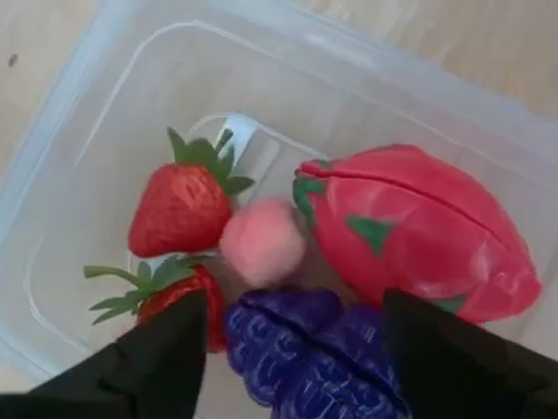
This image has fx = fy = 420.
- If the strawberry at 184,208 and the fruit at 414,231 traded places in a tray, with the fruit at 414,231 moving to where the strawberry at 184,208 is, which way in the image would the fruit at 414,231 move, right or left?
(1) right (2) left
- (2) left
- If someone named the wrong side of the fruit at 414,231 for the pink wrinkled toy ball from the camera's view, which side would a correction say: left or right?
(1) right (2) left
- (2) left
